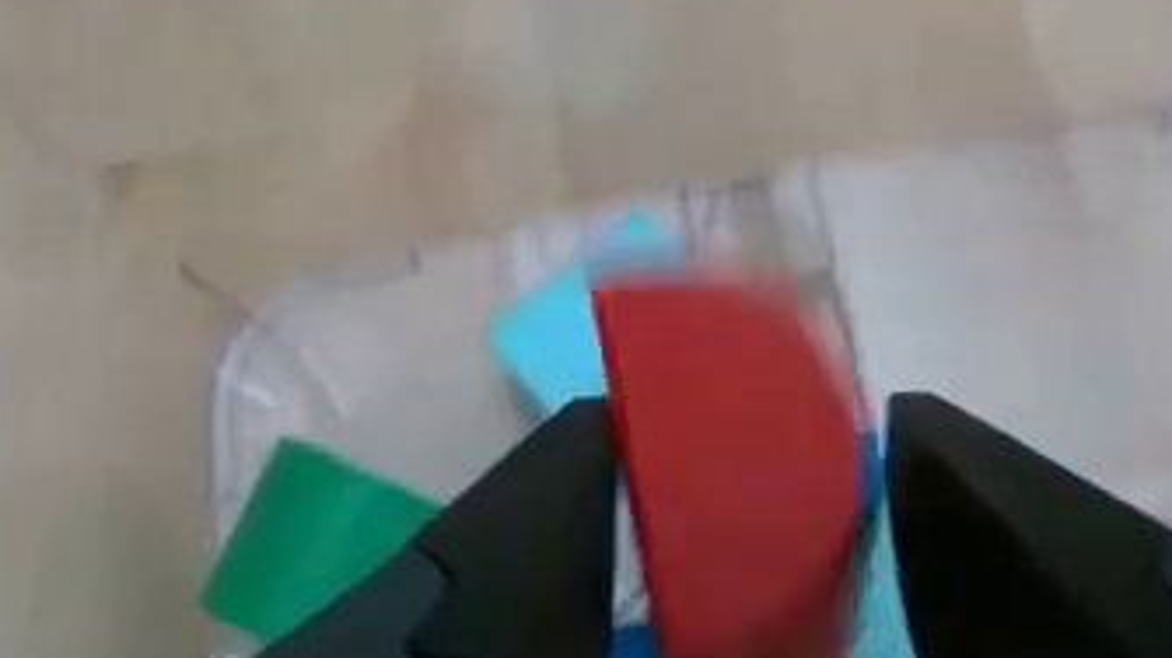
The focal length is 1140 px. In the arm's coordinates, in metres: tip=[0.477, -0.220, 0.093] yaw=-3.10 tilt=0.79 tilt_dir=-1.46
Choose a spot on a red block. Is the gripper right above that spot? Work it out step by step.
Red block: pixel (729, 491)
Spot straight below the gripper: (747, 452)
Offset right in the image ≈ -0.001 m
Offset up in the image ≈ -0.007 m
Image right, in the arm's axes = (cos(yaw), sin(yaw)) = (cos(-3.10), sin(-3.10)) = (-0.999, -0.042)
Image up, in the arm's axes = (-sin(yaw), cos(yaw)) = (0.042, -0.999)
Move = offset right · image right + offset up · image up = -0.001 · (-0.999, -0.042) + (-0.007) · (0.042, -0.999) = (0.001, 0.007) m
Goal = tip + move = (0.477, -0.220) + (0.001, 0.007) = (0.478, -0.213) m
Distance to move = √(0.001² + 0.007²) = 0.007 m
Lined up (within 0.02 m)? 0.007 < 0.02, so yes
